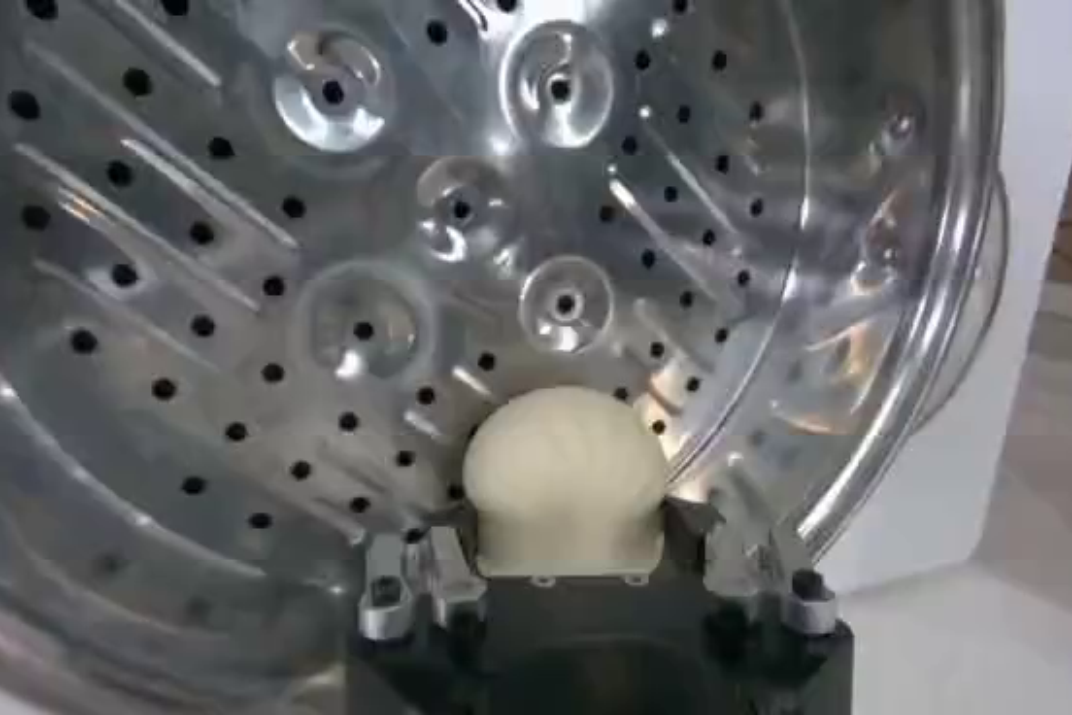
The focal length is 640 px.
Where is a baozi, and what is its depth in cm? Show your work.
Position in the image: (564, 476)
Opposite edges: (463, 481), (665, 481)
Apparent size = 665 − 463 = 202 px
Actual size ≈ 6.6 cm
Distance = focal length × actual size / apparent size = 640 × 6.6 / 202 = 20.9 cm
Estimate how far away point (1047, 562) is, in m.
0.633
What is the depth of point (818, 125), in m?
0.229
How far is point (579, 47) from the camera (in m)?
0.206
